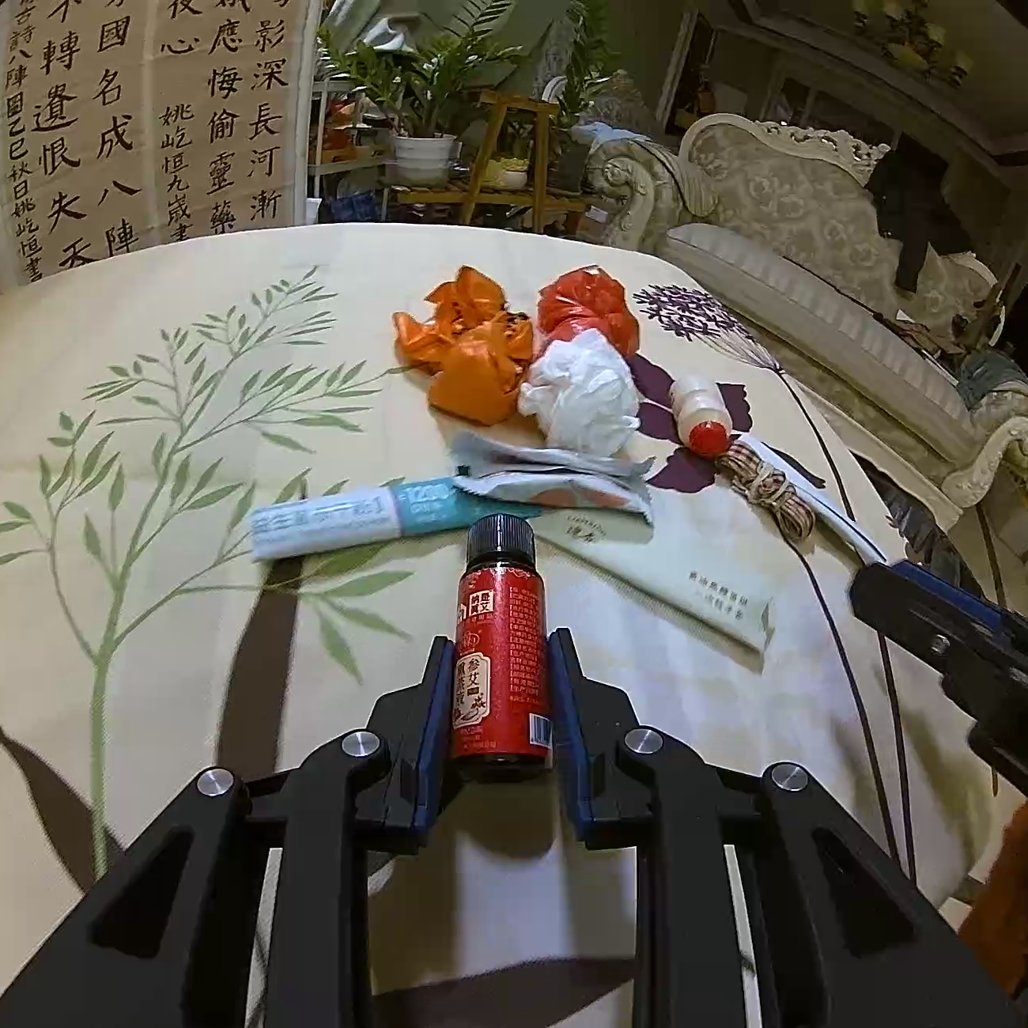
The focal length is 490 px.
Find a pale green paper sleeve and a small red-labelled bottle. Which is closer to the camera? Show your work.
Pale green paper sleeve: pixel (685, 588), depth ≈ 14.9 cm
Small red-labelled bottle: pixel (501, 655), depth ≈ 10.8 cm
Comparison: 10.8 < 14.9
Closer to the camera: small red-labelled bottle
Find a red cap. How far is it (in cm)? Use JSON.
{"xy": [709, 439], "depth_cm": 19.5}
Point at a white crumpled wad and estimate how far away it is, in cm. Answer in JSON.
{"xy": [585, 392], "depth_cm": 15.9}
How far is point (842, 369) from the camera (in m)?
1.18
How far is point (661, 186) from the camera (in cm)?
120.0
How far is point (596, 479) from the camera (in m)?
0.16
